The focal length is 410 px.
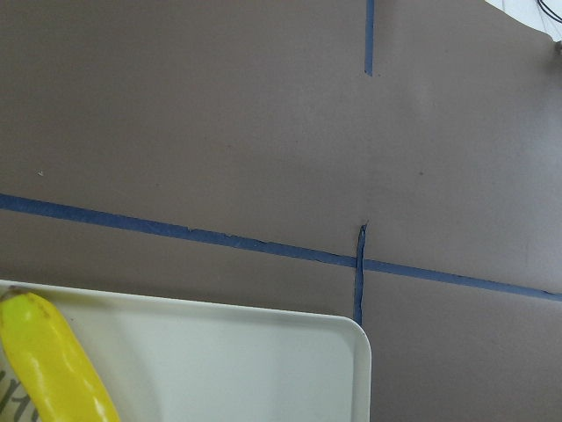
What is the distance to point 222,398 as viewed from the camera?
1.010 feet

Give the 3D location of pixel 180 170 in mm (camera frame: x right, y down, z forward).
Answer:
(-81, -34, 328)

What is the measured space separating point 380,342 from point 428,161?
0.679 ft

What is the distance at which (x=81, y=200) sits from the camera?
11.47 inches

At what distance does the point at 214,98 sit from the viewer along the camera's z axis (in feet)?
1.160

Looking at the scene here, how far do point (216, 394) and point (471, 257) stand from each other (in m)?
0.319

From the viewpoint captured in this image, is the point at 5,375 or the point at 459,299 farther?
the point at 459,299

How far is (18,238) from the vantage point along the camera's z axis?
270 millimetres

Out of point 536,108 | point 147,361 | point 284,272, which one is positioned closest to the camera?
point 147,361

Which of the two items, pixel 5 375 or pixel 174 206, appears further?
pixel 174 206

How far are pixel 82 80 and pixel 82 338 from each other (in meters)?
0.187

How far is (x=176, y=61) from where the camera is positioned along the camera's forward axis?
13.53 inches

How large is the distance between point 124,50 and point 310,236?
0.717ft

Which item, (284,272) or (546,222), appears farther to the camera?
(546,222)

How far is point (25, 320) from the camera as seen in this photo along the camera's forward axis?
0.240 meters

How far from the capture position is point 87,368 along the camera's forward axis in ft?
0.822

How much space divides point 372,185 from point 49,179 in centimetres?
28.7

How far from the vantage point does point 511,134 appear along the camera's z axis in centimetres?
53.9

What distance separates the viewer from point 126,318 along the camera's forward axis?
288 millimetres

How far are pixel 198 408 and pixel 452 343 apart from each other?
0.271 metres

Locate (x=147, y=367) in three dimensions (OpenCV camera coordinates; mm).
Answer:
(-95, 109, 289)

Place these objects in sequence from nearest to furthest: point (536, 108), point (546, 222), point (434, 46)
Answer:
1. point (434, 46)
2. point (546, 222)
3. point (536, 108)

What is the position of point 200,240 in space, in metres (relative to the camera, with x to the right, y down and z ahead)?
(-0.064, 0.022, 0.325)
